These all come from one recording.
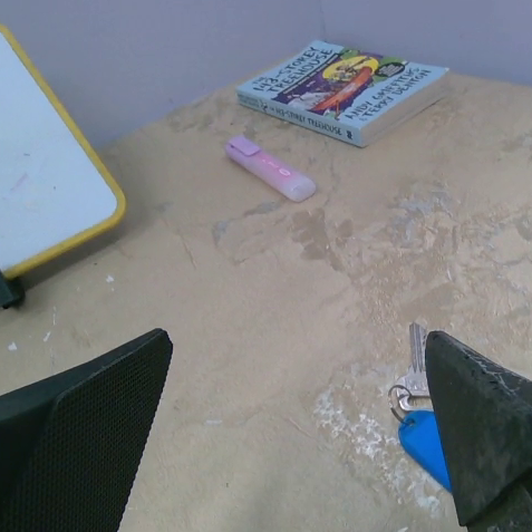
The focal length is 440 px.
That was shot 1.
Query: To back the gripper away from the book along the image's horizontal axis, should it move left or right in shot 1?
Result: Left.
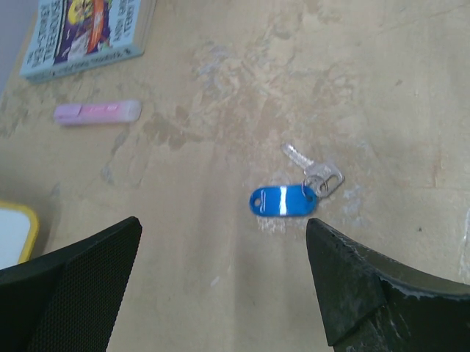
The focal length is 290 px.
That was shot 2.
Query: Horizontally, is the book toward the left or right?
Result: Left.
